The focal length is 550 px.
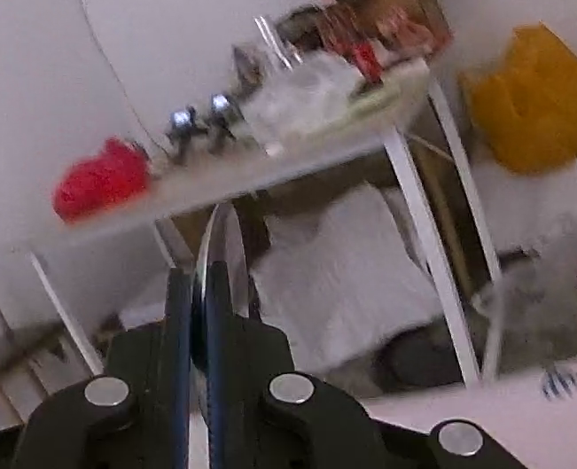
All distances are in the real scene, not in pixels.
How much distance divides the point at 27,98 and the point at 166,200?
139.7 centimetres

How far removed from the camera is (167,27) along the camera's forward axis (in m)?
2.342

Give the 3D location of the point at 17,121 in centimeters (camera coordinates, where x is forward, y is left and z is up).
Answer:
(206.5, 113.9, 45.8)

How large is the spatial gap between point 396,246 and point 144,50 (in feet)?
5.278

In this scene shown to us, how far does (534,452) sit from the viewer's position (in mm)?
412

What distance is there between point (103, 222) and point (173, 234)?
0.791 m

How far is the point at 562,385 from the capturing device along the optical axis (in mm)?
468

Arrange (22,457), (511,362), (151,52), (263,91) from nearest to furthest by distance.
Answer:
(22,457)
(263,91)
(511,362)
(151,52)

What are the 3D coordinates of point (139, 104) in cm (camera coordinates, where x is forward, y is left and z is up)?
(257.8, 73.3, 64.2)

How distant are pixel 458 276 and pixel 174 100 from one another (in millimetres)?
1561

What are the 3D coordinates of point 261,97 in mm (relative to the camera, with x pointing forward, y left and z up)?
(1088, 53, 277)

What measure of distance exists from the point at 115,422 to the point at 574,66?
6.125ft

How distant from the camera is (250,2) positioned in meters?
2.139

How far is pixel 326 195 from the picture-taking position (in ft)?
6.494

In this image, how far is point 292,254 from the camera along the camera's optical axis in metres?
1.558

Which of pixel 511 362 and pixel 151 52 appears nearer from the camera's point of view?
pixel 511 362

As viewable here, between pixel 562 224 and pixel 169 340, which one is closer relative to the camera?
pixel 169 340

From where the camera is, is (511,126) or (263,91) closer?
(263,91)

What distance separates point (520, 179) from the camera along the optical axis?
1597mm

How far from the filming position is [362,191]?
5.226 ft

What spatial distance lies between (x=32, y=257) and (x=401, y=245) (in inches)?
42.15

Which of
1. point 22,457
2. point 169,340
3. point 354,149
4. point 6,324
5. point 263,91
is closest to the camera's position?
point 22,457

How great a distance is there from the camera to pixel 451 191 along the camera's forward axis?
5.434 ft
